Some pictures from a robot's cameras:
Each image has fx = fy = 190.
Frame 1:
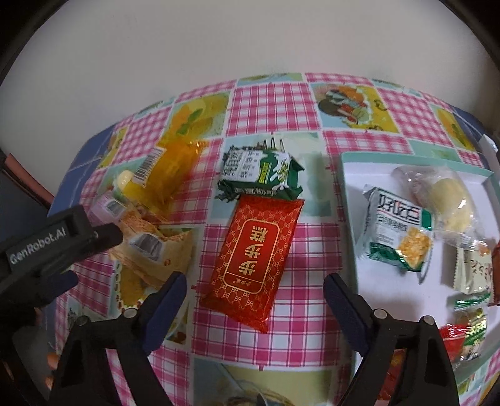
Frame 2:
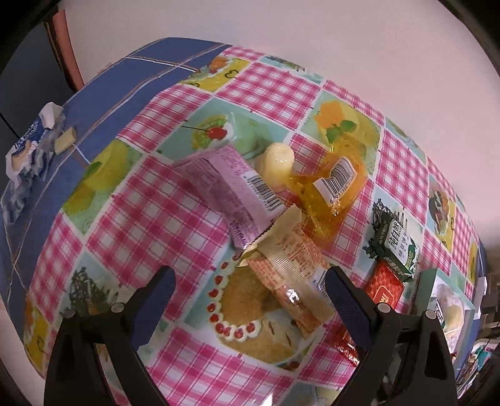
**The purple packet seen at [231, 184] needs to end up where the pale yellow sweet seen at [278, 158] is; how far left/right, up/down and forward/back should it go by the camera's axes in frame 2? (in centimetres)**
3.8 cm right, 2.6 cm up, 1.9 cm forward

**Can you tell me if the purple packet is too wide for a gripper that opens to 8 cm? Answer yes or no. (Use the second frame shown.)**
no

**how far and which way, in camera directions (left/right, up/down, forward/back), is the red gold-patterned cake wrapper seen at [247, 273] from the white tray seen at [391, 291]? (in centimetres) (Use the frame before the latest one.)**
11.5 cm left, 1.6 cm up, 2.5 cm forward

